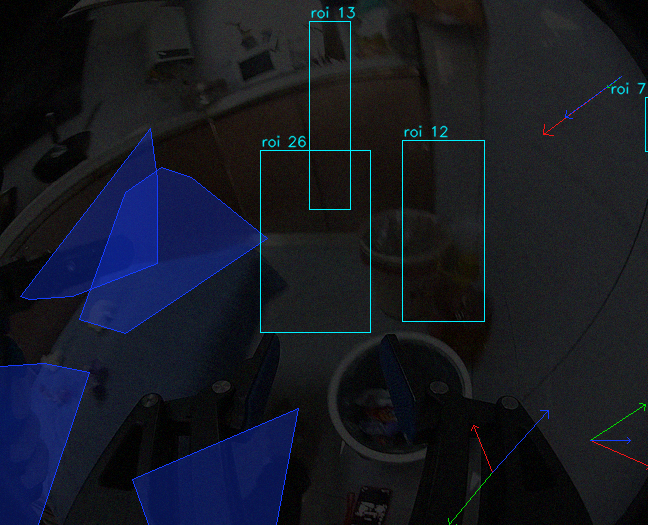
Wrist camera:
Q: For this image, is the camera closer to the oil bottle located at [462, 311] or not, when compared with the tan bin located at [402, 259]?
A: Yes.
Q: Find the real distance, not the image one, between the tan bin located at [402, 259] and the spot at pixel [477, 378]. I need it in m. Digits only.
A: 0.379
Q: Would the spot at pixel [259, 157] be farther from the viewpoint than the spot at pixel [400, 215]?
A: Yes.
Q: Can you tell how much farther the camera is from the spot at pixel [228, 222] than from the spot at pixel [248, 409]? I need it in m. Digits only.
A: 1.050
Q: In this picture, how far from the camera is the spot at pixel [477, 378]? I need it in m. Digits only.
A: 0.525
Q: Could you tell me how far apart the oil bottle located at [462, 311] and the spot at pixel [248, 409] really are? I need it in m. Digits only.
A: 0.540
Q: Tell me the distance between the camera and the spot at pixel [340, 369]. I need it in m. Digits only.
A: 0.425
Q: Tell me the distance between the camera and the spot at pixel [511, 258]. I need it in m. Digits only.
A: 0.392
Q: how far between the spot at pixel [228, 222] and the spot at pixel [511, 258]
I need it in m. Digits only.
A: 1.133
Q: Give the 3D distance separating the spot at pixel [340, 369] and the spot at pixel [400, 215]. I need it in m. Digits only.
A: 0.546
